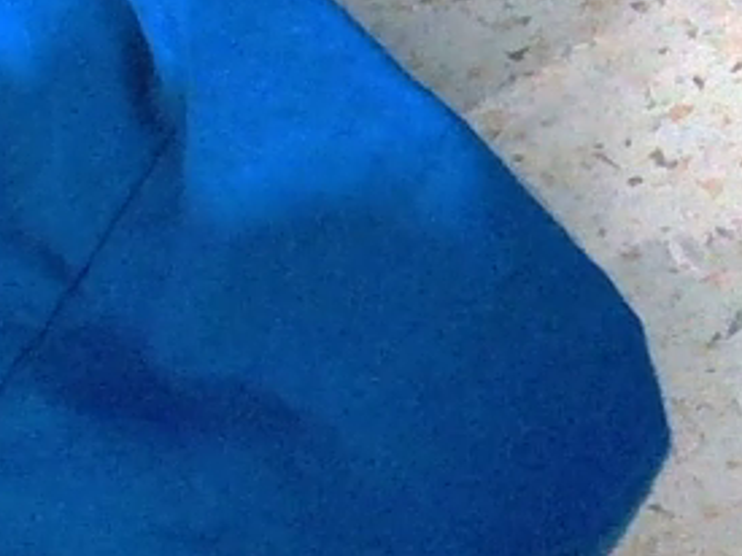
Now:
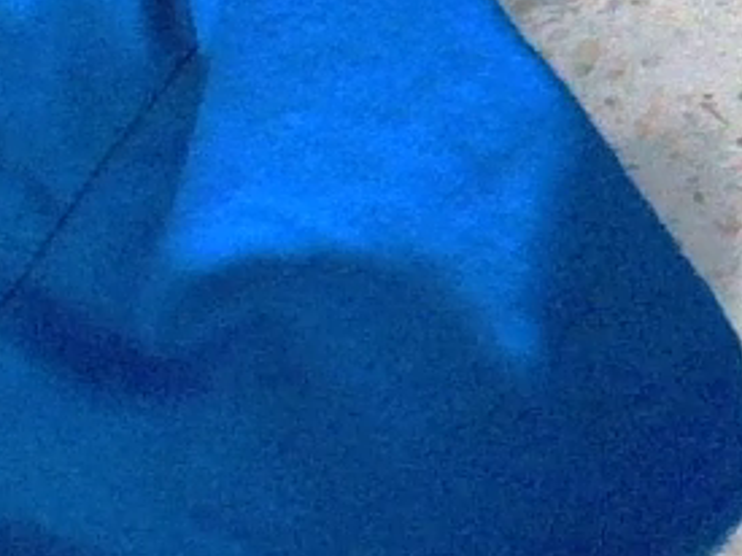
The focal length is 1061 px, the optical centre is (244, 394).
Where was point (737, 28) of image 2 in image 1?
[615, 87]
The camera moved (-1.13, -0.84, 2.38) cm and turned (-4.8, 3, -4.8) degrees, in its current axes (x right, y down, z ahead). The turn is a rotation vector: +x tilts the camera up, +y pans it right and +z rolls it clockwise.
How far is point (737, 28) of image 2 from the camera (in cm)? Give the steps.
Match in image 1: (615, 87)
Lens distortion: small
Corrected for the turn = (615, 87) rotated by (4.8, -3, 4.8) degrees = (591, 25)
Parallax in x = 591 - 737 = -146 px
Pixels from centre = 591 - 244 = 347 px
Depth = (focal length · move right - pixels from centre · move ahead) / parallax = (1061 · (-1.13) - 347 · 2.38) / (-146) = (-1198.93 - 825.86) / (-146) = -2024.79 / (-146) = 13.9 cm
